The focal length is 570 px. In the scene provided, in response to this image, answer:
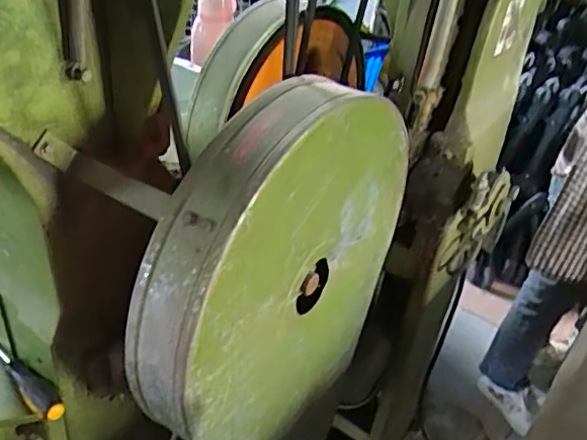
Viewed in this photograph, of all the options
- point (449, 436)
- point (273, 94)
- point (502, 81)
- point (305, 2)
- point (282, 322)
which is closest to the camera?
point (273, 94)

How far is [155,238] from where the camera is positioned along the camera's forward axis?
0.474 m

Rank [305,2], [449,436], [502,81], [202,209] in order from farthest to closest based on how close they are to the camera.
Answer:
[449,436] → [502,81] → [305,2] → [202,209]

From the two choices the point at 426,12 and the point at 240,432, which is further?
the point at 426,12

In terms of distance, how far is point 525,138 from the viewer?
2.321 metres

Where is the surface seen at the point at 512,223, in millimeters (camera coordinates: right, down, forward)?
(822, 16, 2252)

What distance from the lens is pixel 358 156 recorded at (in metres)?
0.563

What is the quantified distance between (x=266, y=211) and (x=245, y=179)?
0.107ft

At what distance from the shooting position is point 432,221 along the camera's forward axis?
3.000 ft

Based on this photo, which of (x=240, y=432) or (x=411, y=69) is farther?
(x=411, y=69)

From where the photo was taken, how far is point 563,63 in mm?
2535

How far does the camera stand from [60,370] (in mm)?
634

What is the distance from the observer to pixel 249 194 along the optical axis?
452 mm

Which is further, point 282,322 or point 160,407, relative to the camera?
point 282,322

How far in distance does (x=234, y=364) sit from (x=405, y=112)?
0.536m

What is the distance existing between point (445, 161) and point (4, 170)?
60.6 cm

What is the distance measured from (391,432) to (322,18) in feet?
2.973

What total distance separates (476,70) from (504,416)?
125.7 cm

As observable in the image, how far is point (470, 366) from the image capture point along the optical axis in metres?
1.888

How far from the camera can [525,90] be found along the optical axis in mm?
2271

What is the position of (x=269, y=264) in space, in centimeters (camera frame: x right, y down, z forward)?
(-2.3, 4.1, 52.3)

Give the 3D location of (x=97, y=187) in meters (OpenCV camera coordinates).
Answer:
(-0.189, -0.031, 0.533)

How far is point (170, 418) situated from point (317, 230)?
0.233 meters
